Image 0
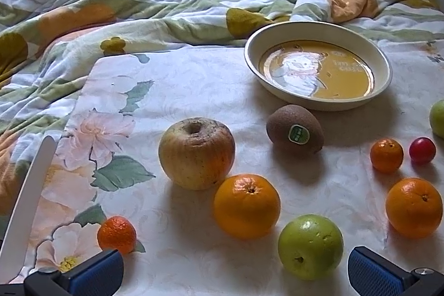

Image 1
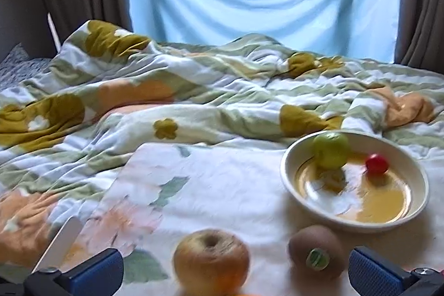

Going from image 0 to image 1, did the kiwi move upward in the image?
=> no
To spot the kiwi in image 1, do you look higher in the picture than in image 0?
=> no
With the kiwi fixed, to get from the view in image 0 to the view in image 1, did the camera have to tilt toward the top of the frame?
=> yes
